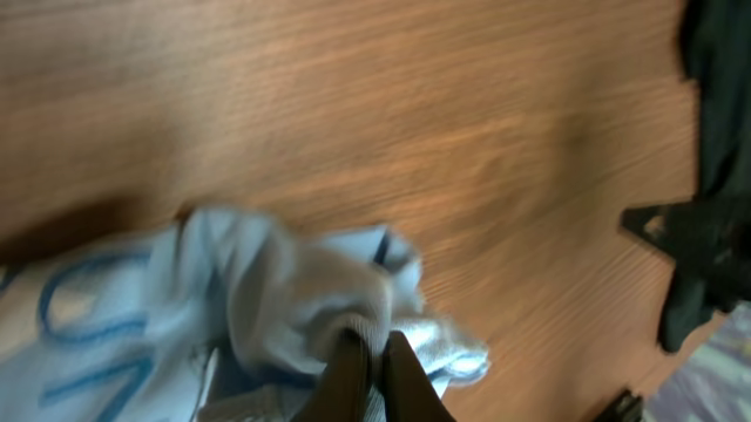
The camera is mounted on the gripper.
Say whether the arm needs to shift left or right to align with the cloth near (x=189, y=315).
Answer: Left for the cloth near (x=189, y=315).
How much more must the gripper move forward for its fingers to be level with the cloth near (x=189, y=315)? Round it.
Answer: Roughly 4 cm ahead of the tips.
